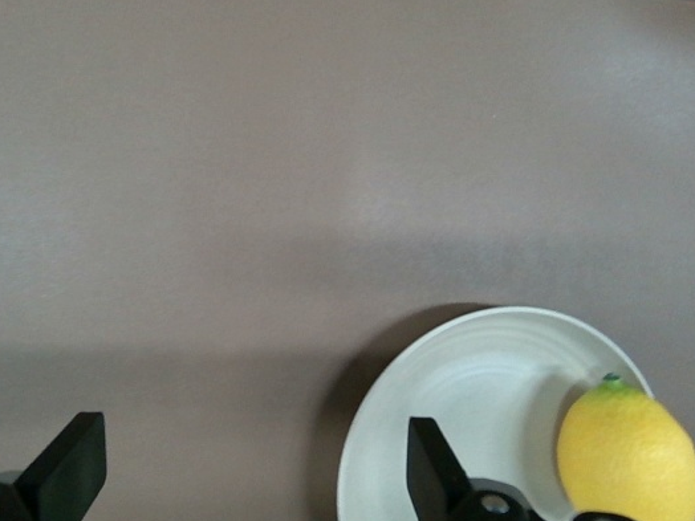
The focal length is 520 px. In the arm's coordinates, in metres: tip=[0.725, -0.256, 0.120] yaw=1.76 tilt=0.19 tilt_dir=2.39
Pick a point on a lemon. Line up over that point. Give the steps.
Lemon: at (625, 456)
Where the gripper would land: (237, 365)
Offset right in the image ≈ 0.191 m
Offset up in the image ≈ -0.045 m
Image right, in the arm's axes = (cos(yaw), sin(yaw)) = (cos(1.76), sin(1.76)) = (-0.188, 0.982)
Image up, in the arm's axes = (-sin(yaw), cos(yaw)) = (-0.982, -0.188)
Move = offset right × image right + offset up × image up = 0.191 × (-0.188, 0.982) + (-0.045) × (-0.982, -0.188) = (0.008, 0.196) m
Target = tip + move = (0.725, -0.256) + (0.008, 0.196) = (0.733, -0.060) m
Length of the move = √(0.008² + 0.196²) = 0.196 m
Already lined up (within 0.02 m)? 0.196 ≥ 0.02, so no
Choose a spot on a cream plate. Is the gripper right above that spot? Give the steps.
Cream plate: at (499, 373)
Where the gripper would land: (237, 365)
Offset right in the image ≈ 0.154 m
Offset up in the image ≈ -0.011 m
Image right, in the arm's axes = (cos(yaw), sin(yaw)) = (cos(1.76), sin(1.76)) = (-0.188, 0.982)
Image up, in the arm's axes = (-sin(yaw), cos(yaw)) = (-0.982, -0.188)
Move = offset right × image right + offset up × image up = 0.154 × (-0.188, 0.982) + (-0.011) × (-0.982, -0.188) = (-0.018, 0.153) m
Target = tip + move = (0.725, -0.256) + (-0.018, 0.153) = (0.707, -0.103) m
Length of the move = √((-0.018)² + 0.153²) = 0.154 m
Lined up (within 0.02 m)? 0.154 ≥ 0.02, so no
